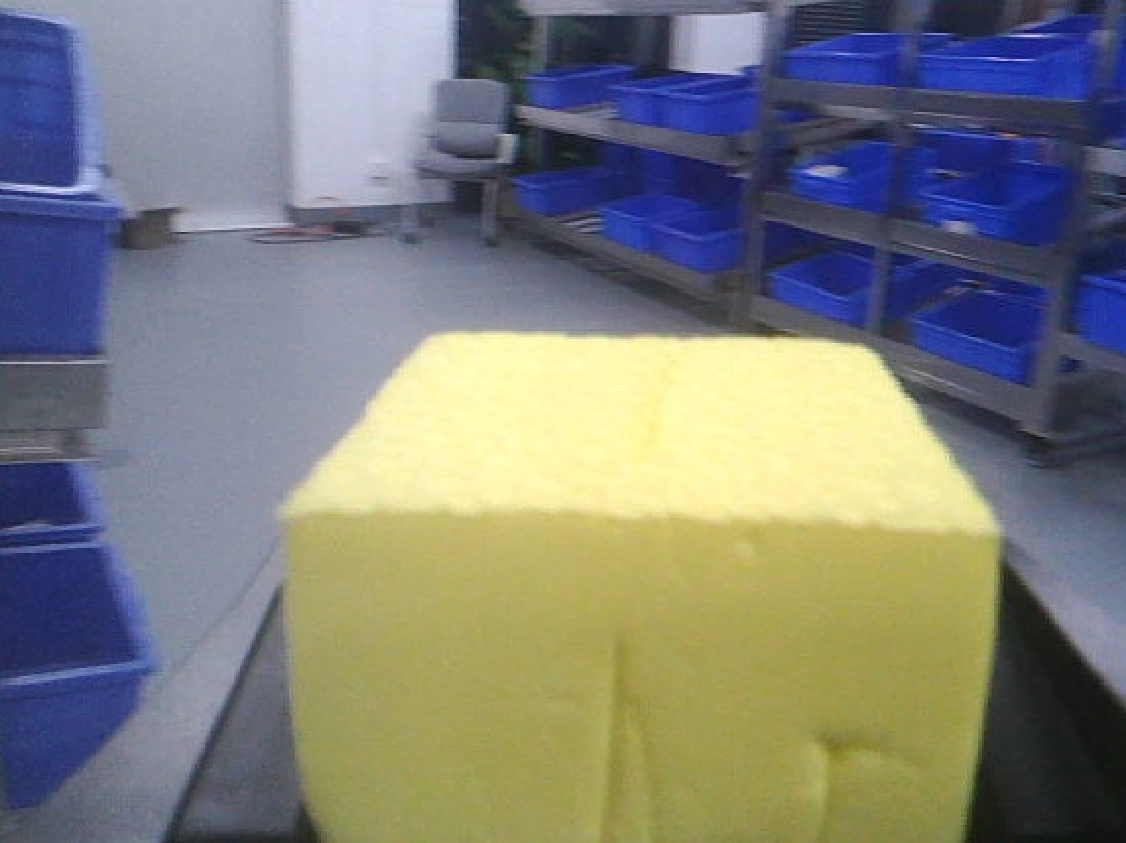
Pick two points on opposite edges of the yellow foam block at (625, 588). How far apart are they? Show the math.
Real span ≈ 5.2 cm
Endpoints: (285, 588), (996, 588)
Span in the image = 996 − 285 = 711 px
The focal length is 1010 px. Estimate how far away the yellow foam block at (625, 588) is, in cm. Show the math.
Depth = focal length × real span / span in the image = 1010 × 5.2 / 711 = 7.4 cm
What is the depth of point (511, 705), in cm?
7.4
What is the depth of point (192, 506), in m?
2.136
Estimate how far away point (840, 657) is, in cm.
7.3
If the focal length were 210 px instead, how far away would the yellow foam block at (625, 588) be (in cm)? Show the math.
Depth = focal length × real span / span in the image = 210 × 5.2 / 711 = 1.5 cm
